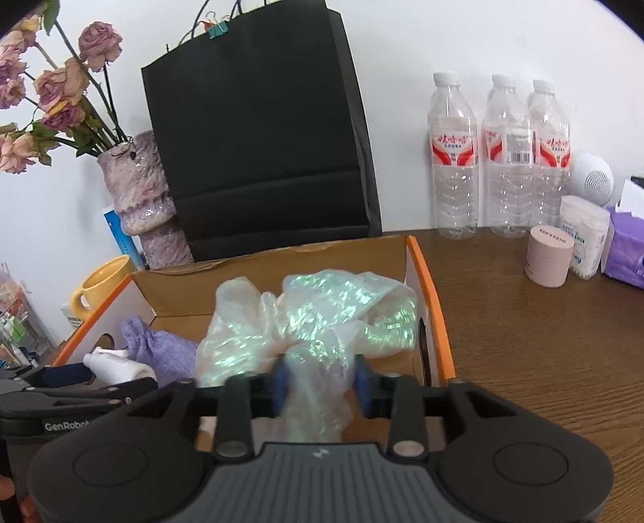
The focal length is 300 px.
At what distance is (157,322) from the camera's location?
13.67 inches

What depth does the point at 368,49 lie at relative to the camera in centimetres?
29.6

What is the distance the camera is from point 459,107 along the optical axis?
0.285 metres

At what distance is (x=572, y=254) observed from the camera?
258mm

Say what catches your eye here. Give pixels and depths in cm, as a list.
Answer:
- shiny plastic bag [310, 326]: 14.0 cm
- pink jar [550, 262]: 24.8 cm
- table [543, 354]: 19.9 cm
- box [431, 290]: 18.1 cm

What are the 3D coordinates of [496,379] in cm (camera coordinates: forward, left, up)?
(19.8, -13.6, -6.9)

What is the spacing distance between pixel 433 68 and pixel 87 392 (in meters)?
0.481

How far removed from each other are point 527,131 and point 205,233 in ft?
1.448

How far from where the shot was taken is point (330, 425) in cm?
12.6

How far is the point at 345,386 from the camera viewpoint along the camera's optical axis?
0.413ft

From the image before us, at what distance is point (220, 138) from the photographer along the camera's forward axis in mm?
291

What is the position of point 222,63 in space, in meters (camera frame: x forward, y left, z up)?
(0.237, 0.106, 0.242)

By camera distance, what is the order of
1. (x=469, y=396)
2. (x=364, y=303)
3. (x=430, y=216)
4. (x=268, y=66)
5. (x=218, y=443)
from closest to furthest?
(x=218, y=443)
(x=469, y=396)
(x=364, y=303)
(x=268, y=66)
(x=430, y=216)

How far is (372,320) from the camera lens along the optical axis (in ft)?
0.500

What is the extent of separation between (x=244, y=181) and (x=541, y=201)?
0.386 meters

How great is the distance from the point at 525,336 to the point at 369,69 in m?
0.366

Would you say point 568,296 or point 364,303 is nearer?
point 364,303

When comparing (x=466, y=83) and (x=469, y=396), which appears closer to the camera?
(x=469, y=396)
